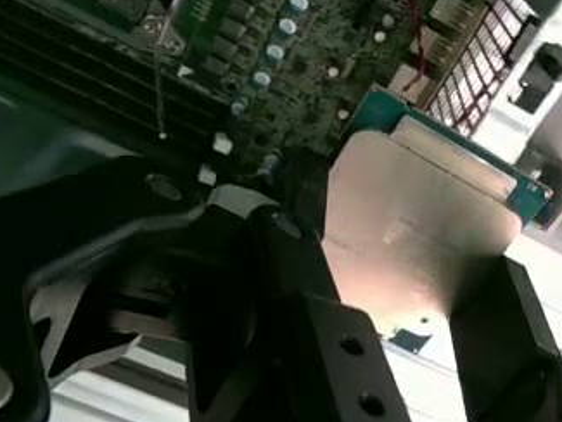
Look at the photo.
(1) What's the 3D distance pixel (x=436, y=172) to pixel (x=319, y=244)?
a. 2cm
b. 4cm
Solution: b. 4cm
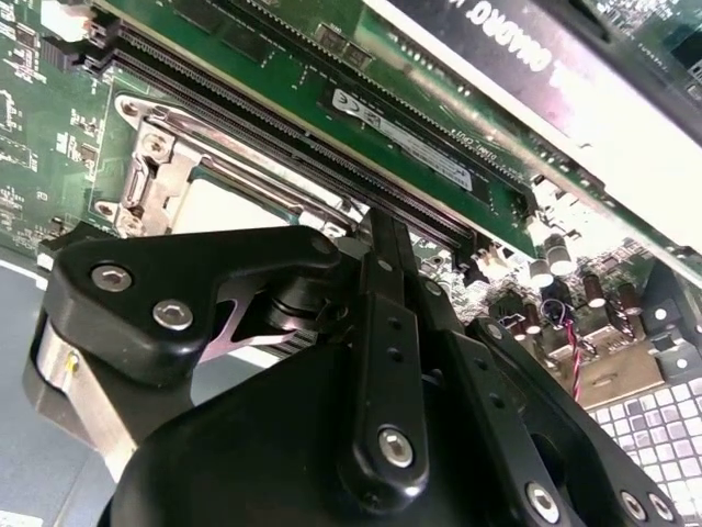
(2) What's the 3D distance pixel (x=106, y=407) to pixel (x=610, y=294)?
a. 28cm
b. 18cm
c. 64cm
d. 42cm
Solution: b. 18cm
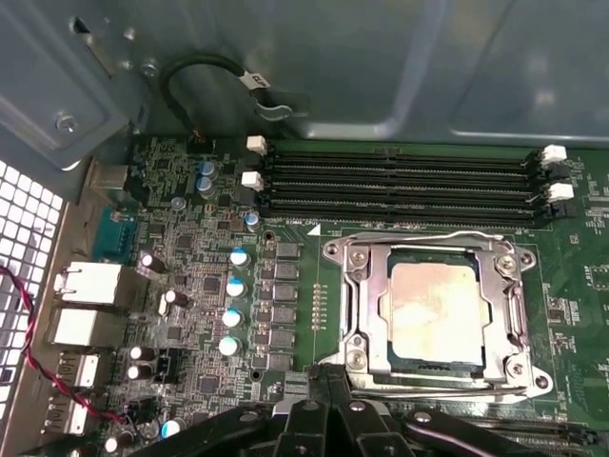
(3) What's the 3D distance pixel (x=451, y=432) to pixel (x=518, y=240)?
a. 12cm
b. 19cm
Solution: a. 12cm
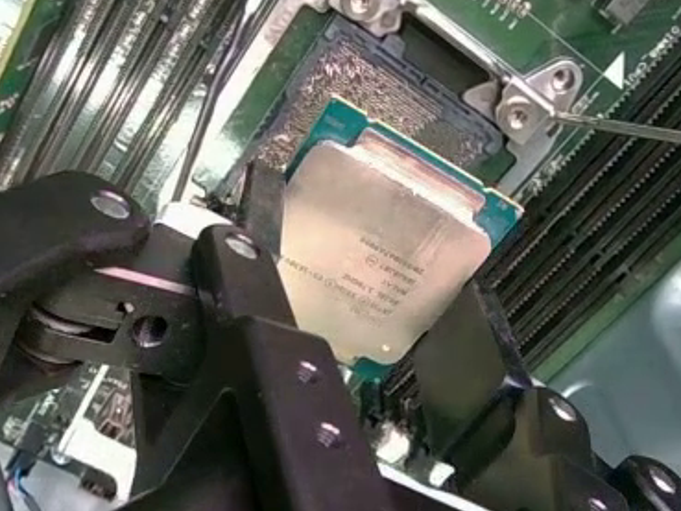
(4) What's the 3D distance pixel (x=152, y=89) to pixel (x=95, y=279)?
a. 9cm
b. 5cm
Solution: a. 9cm
